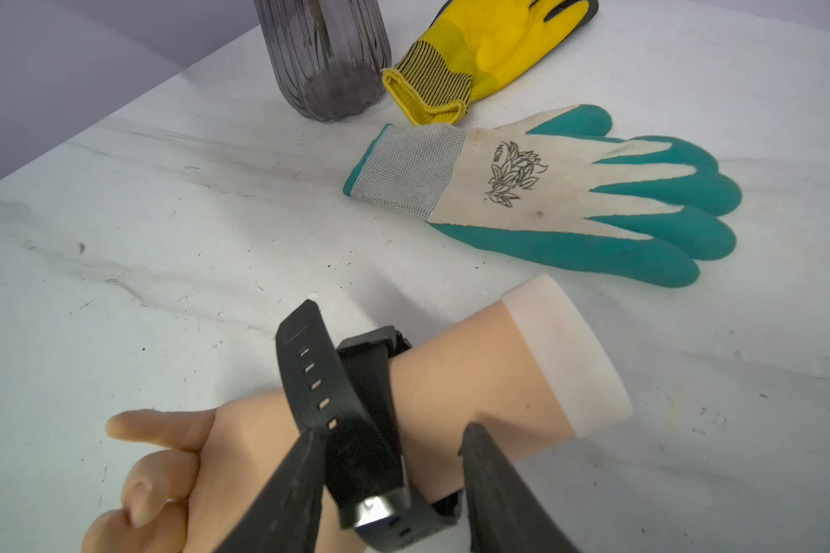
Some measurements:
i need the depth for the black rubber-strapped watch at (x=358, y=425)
Approximately 9.9 centimeters
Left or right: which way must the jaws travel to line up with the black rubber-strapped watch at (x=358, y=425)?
Left
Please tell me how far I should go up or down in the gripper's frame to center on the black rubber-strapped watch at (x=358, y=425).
0.1 centimeters up
